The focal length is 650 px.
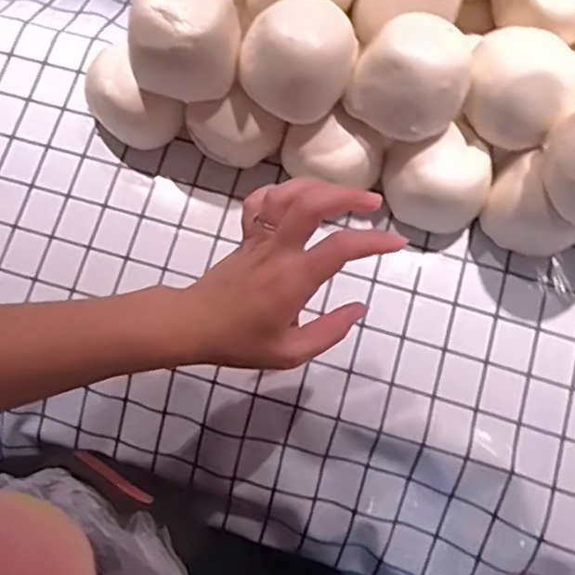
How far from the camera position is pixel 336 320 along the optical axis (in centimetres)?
42.6

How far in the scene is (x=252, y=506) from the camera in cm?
58.7

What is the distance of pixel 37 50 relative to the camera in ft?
2.07

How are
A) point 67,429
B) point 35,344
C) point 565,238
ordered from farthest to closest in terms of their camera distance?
1. point 67,429
2. point 565,238
3. point 35,344

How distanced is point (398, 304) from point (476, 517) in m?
0.18

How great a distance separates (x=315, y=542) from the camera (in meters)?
0.58

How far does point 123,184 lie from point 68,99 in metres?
0.11

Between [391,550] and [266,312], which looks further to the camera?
[391,550]

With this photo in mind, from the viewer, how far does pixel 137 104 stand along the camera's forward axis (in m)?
0.55

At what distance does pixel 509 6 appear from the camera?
0.55 meters

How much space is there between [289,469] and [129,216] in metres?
0.27

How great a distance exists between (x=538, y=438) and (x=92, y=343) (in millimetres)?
360

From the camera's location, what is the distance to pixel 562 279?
0.57m

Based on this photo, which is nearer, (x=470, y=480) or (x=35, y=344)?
(x=35, y=344)

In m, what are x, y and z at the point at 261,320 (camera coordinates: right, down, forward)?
(-0.017, 0.020, 0.399)

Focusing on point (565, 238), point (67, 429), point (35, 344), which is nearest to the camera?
point (35, 344)

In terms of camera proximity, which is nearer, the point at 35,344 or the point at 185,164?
the point at 35,344

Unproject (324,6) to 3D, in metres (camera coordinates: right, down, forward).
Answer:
(0.028, -0.212, 0.483)

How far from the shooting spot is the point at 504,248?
1.848 ft

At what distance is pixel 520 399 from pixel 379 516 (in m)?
0.15

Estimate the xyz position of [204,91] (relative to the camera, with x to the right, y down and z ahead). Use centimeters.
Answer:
(-6.8, -16.1, 52.2)

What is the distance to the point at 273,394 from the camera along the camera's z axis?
546 millimetres

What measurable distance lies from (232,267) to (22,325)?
13.5cm
